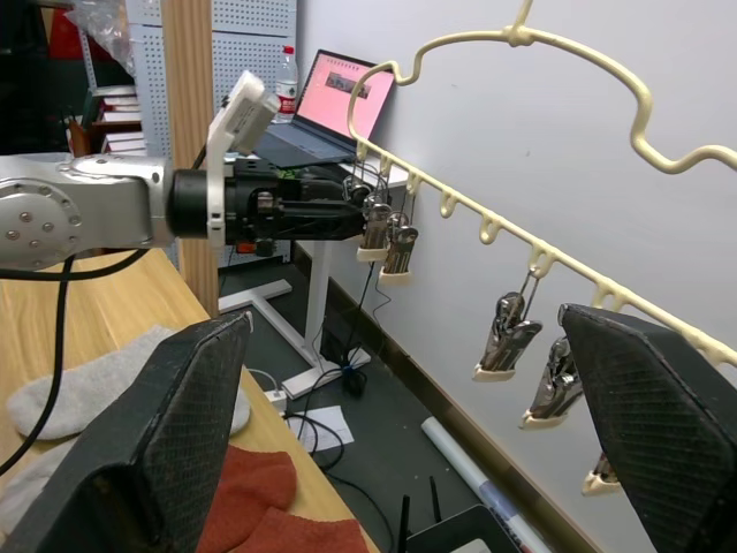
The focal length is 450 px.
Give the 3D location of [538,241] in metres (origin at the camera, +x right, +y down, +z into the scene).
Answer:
(0.071, -0.013, 0.192)

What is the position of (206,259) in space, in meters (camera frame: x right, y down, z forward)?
(-0.203, -0.015, 0.561)

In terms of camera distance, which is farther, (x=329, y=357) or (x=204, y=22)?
(x=329, y=357)

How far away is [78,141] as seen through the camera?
1.42 m

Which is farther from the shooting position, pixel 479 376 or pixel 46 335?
pixel 46 335

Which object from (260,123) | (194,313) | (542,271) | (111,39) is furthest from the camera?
(111,39)

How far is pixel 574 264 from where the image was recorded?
0.17m

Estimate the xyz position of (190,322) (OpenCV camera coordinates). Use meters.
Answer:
(-0.196, 0.055, 0.491)

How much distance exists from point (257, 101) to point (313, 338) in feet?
3.56

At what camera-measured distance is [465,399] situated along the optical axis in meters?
1.12

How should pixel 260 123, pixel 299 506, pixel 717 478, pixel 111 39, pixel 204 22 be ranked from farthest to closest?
pixel 111 39, pixel 204 22, pixel 299 506, pixel 260 123, pixel 717 478

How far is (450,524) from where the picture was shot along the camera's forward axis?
940mm

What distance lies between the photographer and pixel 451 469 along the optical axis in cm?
109.8

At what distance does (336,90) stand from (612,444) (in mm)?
1268

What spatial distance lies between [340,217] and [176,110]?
0.898 ft

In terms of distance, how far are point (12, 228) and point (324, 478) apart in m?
0.27

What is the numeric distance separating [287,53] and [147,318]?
1.10 metres

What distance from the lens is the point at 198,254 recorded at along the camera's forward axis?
551mm

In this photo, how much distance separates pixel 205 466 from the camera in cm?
7.8

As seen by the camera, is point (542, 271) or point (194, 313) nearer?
point (542, 271)

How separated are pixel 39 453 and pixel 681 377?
0.42 meters

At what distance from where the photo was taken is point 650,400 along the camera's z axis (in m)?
0.07

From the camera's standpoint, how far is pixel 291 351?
138.4 cm
